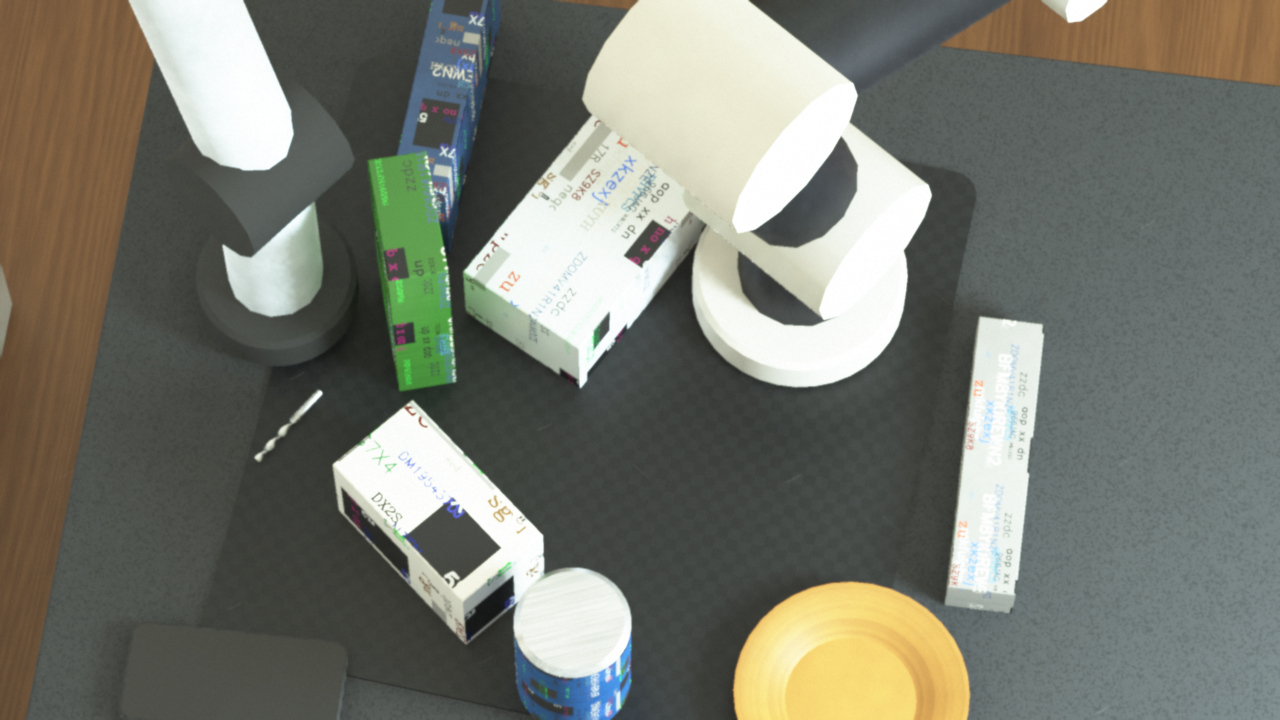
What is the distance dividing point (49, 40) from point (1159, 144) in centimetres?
116.3

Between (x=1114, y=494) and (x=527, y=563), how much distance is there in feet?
1.31

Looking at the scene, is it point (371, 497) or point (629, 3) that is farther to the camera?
point (629, 3)

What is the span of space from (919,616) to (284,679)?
1.361 feet

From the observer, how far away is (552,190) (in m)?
3.08

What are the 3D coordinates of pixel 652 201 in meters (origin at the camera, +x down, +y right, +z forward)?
(-0.106, 0.008, 3.079)

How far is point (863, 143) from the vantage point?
9.728 ft

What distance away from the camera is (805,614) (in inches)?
118.67

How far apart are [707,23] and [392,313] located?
401 mm

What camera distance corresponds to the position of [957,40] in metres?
3.95

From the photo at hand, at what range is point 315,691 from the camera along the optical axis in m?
3.00

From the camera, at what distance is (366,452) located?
9.804ft

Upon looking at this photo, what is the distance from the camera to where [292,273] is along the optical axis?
3.02m

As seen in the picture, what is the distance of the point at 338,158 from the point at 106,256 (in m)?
0.97

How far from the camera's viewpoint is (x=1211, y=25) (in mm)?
3959

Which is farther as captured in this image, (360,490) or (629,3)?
(629,3)

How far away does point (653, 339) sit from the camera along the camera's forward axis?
310.9 centimetres

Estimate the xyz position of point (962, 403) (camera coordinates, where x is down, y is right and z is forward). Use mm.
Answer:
(29, 216, 3094)

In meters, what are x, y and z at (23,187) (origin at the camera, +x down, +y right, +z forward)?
(-0.145, -0.518, 3.888)

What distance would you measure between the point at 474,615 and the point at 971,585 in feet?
1.06
